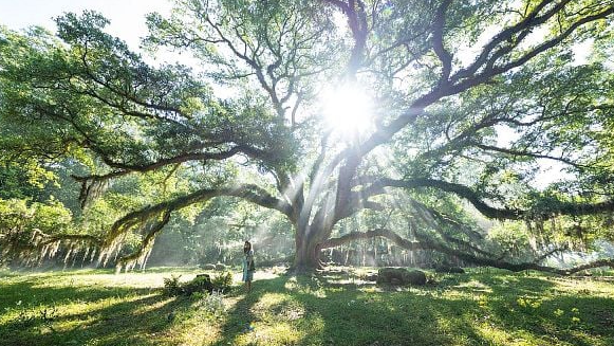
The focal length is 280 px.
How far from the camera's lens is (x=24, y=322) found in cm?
659

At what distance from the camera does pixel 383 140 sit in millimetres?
13163

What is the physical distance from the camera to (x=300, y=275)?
16.5m

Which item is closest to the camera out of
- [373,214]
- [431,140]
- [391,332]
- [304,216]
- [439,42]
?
[391,332]

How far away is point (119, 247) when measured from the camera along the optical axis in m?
15.0

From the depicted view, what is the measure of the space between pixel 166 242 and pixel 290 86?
26687 mm

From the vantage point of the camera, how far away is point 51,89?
11674mm

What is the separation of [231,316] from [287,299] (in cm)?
248

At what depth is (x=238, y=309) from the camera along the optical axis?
8.38 m

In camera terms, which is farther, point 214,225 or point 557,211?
point 214,225

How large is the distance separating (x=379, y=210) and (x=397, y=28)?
35.1ft

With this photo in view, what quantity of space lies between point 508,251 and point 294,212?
1445 cm

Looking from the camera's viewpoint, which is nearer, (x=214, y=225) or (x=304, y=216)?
(x=304, y=216)

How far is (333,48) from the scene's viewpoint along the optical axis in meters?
15.5

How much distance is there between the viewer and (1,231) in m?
11.0

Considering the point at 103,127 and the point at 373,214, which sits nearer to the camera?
the point at 103,127

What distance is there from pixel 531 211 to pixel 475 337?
7.58 metres

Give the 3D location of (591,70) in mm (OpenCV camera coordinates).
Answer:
(11393, -4107, 11390)

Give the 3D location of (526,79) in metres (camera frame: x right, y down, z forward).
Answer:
(9.46, -4.00, 12.22)

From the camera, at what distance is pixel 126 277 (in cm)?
1643

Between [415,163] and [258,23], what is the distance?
33.6 ft

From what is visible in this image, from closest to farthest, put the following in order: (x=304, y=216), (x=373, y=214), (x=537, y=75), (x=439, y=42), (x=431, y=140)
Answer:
(x=439, y=42)
(x=537, y=75)
(x=431, y=140)
(x=304, y=216)
(x=373, y=214)

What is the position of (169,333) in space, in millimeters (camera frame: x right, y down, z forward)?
(-2968, 3474, 6193)
